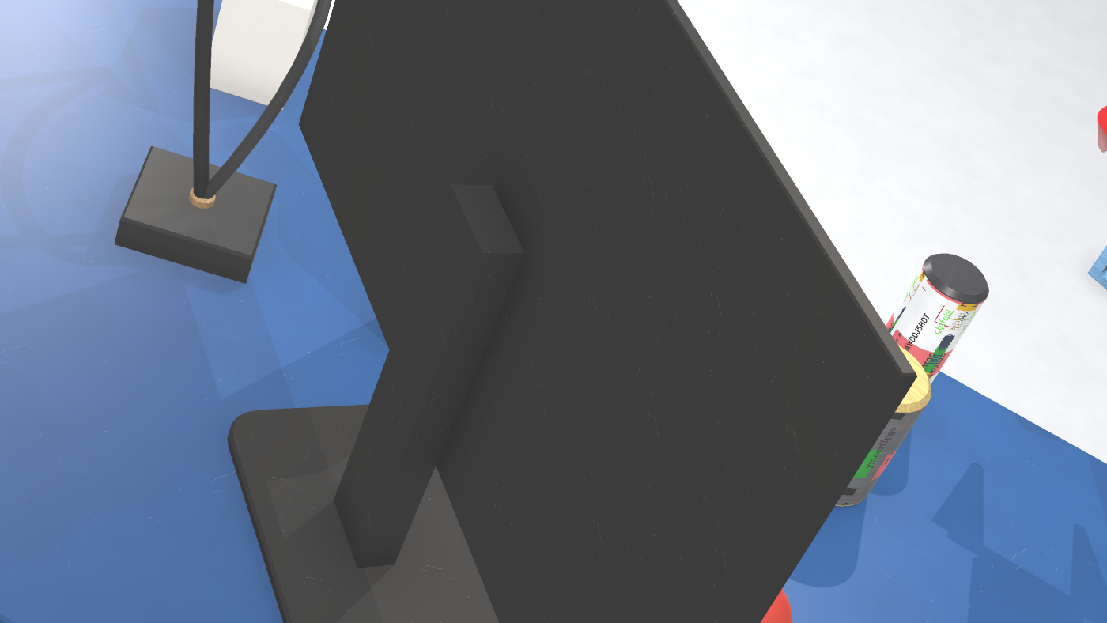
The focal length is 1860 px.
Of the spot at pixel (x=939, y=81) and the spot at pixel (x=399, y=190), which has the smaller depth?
The spot at pixel (x=399, y=190).
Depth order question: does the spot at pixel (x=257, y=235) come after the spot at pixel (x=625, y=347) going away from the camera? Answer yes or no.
Yes.
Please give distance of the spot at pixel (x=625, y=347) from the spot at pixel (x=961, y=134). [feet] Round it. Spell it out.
Seven feet.
